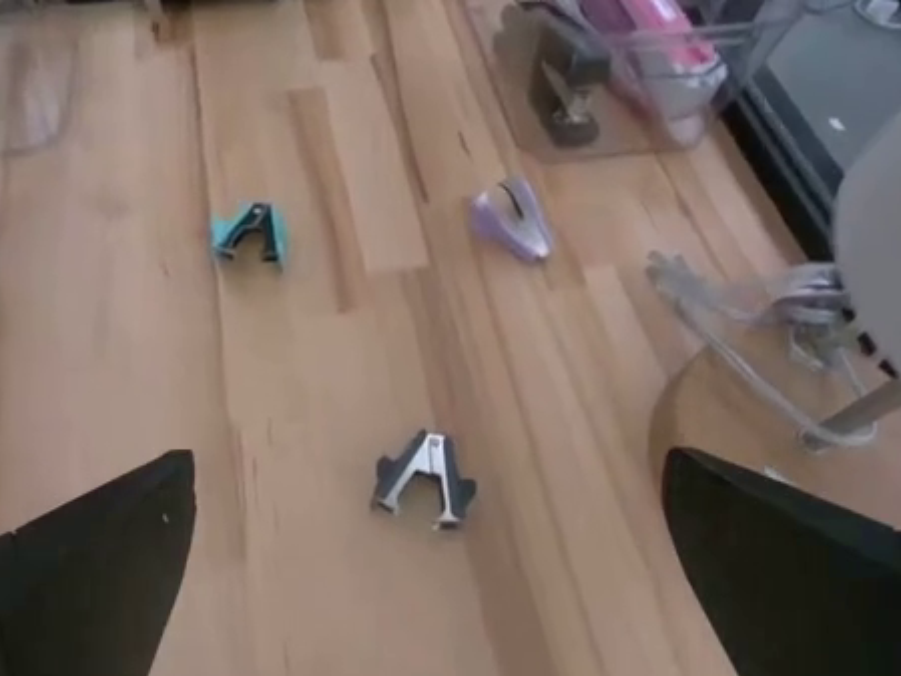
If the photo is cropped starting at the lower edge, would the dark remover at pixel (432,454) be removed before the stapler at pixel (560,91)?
yes
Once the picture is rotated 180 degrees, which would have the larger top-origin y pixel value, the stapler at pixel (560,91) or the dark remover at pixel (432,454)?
the stapler
